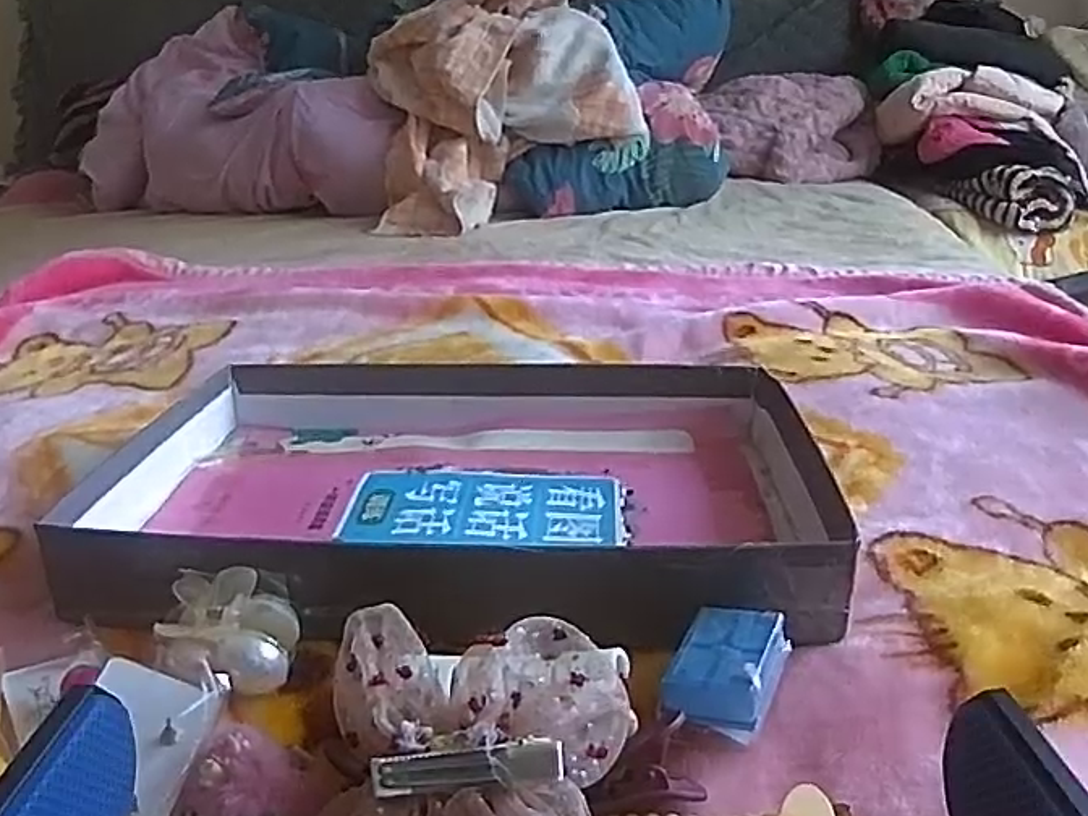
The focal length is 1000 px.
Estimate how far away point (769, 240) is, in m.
1.208
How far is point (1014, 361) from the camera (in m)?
0.652
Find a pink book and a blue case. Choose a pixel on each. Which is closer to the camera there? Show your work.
Pink book: pixel (455, 501), depth: about 45.2 cm
Blue case: pixel (726, 671), depth: about 29.2 cm
Comparison: 29.2 < 45.2
Closer to the camera: blue case
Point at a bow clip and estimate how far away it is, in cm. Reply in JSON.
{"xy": [463, 776], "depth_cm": 23.4}
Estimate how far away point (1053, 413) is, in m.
0.559
